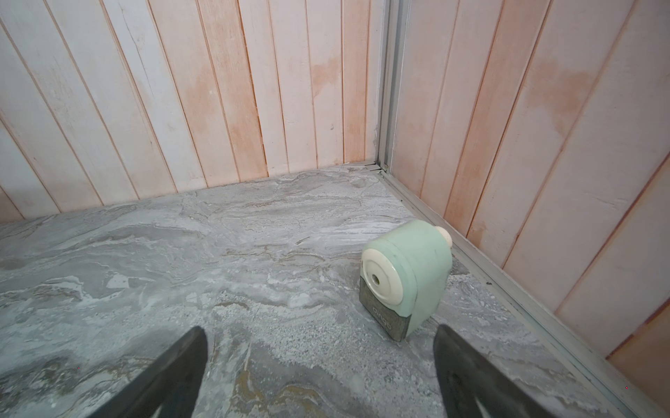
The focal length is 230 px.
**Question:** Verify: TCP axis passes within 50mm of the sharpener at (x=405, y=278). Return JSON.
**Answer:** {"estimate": false}

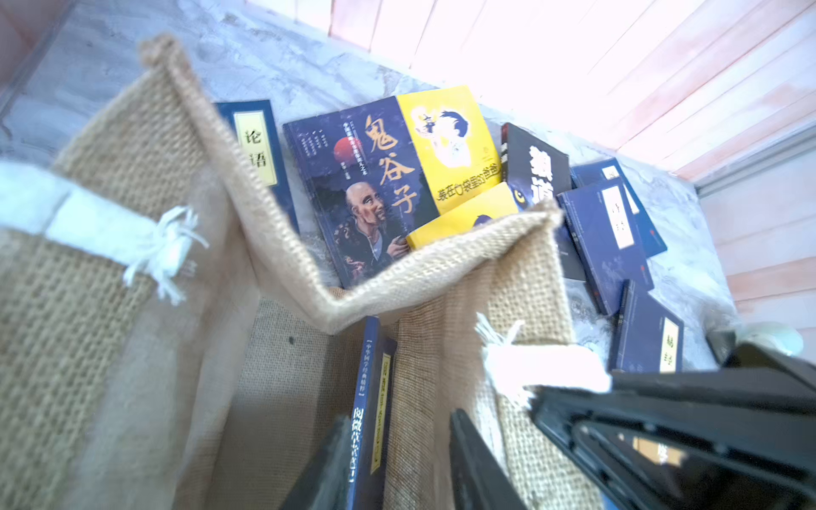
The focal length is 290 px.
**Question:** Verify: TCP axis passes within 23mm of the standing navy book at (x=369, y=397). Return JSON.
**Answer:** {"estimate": false}

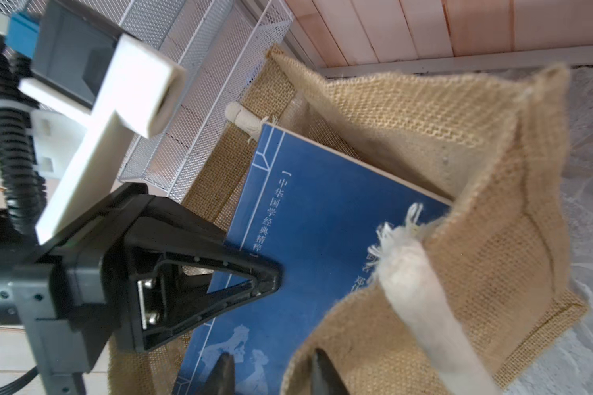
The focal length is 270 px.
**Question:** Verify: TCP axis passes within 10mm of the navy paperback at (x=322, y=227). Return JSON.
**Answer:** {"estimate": false}

